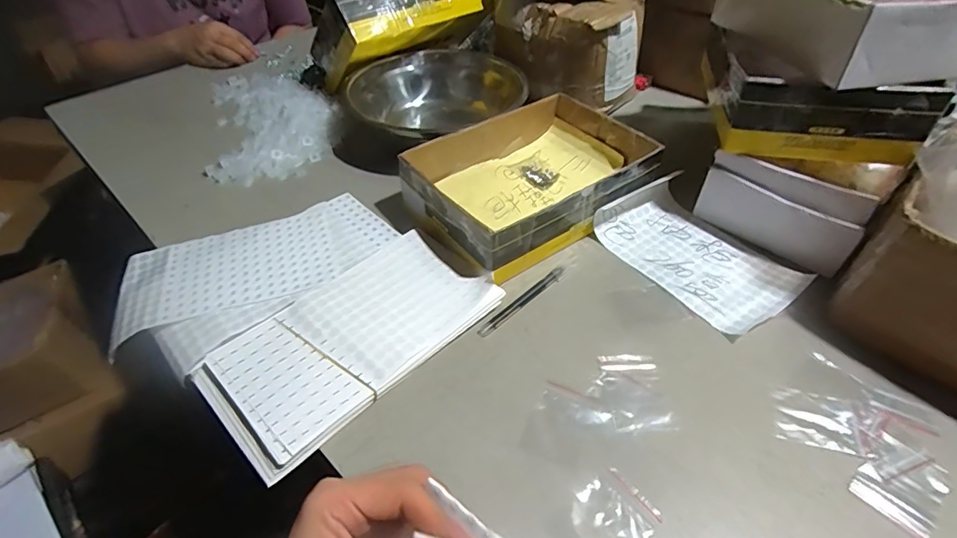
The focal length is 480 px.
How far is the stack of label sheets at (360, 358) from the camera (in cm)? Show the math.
Opposite edges: (250, 464), (485, 276)
Physical span across the line of sight ≈ 26.8 cm
Span in pixels = √((485 − 250)² + (464 − 276)²) = 301 px
Depth = focal length × physical span ÷ span in pixels = 480 × 26.8 ÷ 301 = 42.7 cm
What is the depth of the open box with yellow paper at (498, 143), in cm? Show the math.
Opposite edges: (425, 232), (622, 122)
Physical span across the line of sight ≈ 26.1 cm
Span in pixels = √((622 − 425)² + (232 − 122)²) = 226 px
Depth = focal length × physical span ÷ span in pixels = 480 × 26.1 ÷ 226 = 55.4 cm
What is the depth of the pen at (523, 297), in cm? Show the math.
Opposite edges: (478, 334), (574, 259)
Physical span across the line of sight ≈ 12.0 cm
Span in pixels = √((574 − 478)² + (334 − 259)²) = 122 px
Depth = focal length × physical span ÷ span in pixels = 480 × 12.0 ÷ 122 = 47.2 cm
